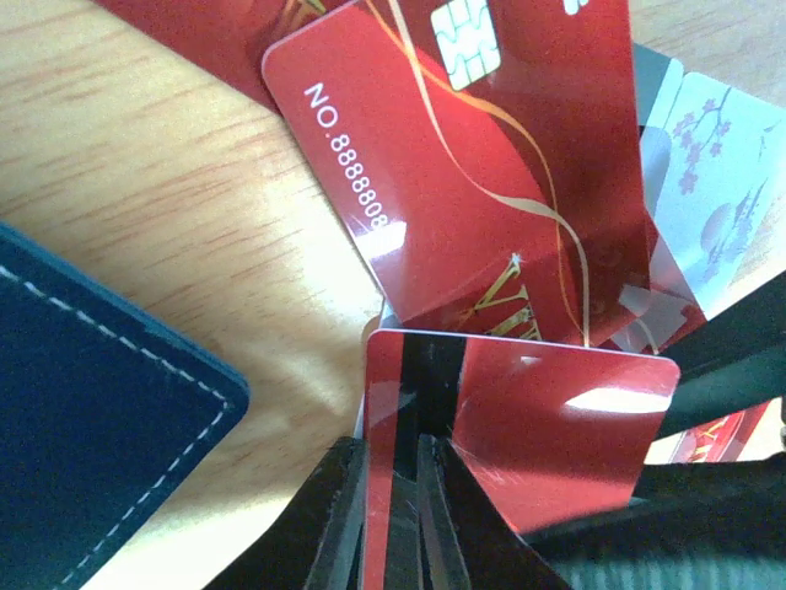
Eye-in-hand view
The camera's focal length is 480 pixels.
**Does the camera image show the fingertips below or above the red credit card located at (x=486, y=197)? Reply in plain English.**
In the camera image, the fingertips are below the red credit card located at (x=486, y=197).

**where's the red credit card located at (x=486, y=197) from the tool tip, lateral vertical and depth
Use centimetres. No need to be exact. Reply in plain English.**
Relative to the jaws and in their own frame, the red credit card located at (x=486, y=197) is 2 centimeters right, 5 centimeters up and 1 centimeter forward.

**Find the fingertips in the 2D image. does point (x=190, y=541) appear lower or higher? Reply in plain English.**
Point (x=190, y=541) is lower in the 2D image.

